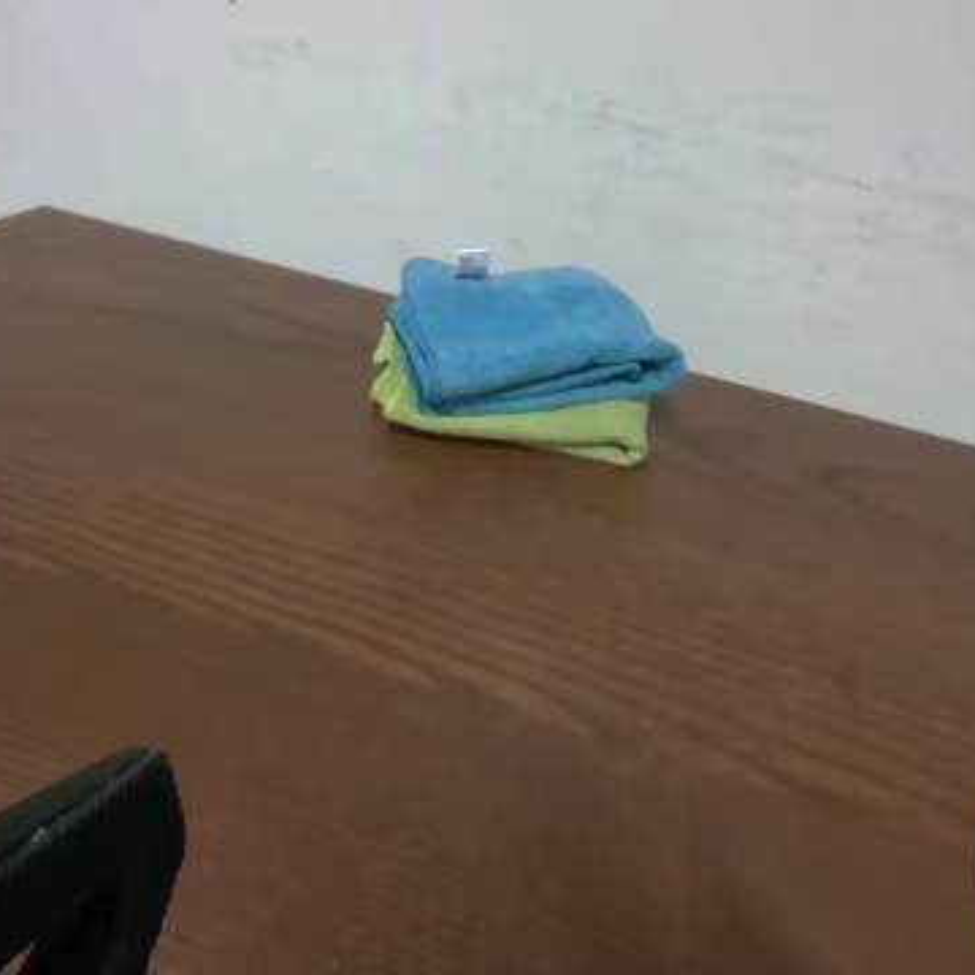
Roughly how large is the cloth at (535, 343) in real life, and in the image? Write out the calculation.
Physical span ≈ 15.7 cm
Opposite edges: (400, 335), (681, 353)
Span in the image = √((681 − 400)² + (353 − 335)²) = 282 px
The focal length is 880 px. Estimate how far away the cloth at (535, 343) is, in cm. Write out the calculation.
Depth = focal length × physical span ÷ span in the image = 880 × 15.7 ÷ 282 = 49.0 cm
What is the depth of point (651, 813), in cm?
30.3
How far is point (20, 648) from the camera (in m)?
0.315
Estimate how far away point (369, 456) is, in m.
0.463
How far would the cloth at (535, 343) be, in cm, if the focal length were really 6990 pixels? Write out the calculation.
Depth = focal length × physical span ÷ span in the image = 6990 × 15.7 ÷ 282 = 389.2 cm
